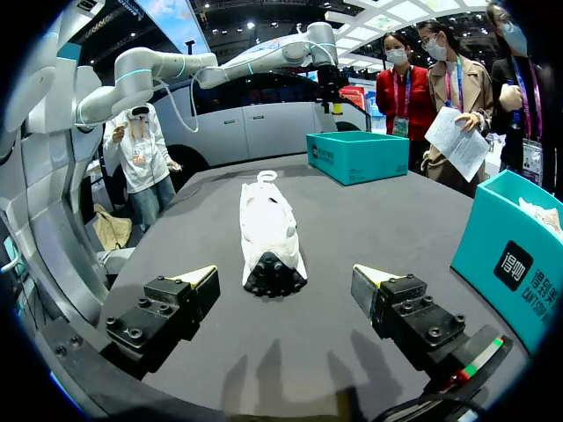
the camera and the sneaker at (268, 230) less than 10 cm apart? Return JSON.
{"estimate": false}
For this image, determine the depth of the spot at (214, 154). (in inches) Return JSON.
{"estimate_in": 100}
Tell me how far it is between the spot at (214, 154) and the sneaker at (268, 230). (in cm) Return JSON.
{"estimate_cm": 267}
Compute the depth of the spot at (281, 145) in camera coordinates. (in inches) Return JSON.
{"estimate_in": 107}
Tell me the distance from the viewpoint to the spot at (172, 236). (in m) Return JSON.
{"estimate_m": 0.40}
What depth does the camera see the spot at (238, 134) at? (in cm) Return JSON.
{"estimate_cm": 252}
